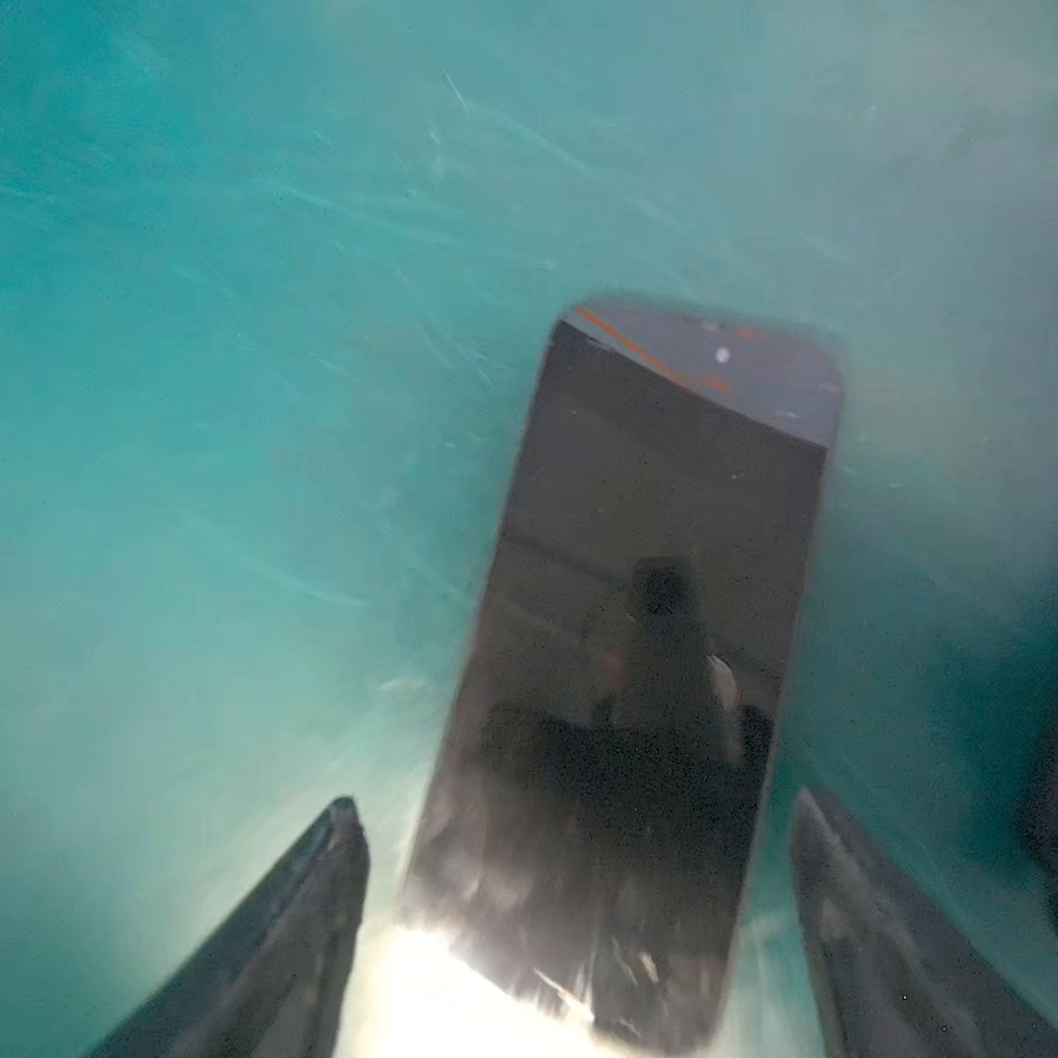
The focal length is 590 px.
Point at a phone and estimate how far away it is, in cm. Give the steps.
Position in the image: (599, 780)
Endpoints: (474, 629), (779, 705)
Span in the image = √((779 - 474)² + (705 - 629)²) = 314 px
Physical span ≈ 7.2 cm
Depth = focal length × physical span / span in the image = 590 × 7.2 / 314 = 13.5 cm
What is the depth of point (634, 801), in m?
0.130
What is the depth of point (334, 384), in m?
0.167
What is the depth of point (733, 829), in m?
0.126
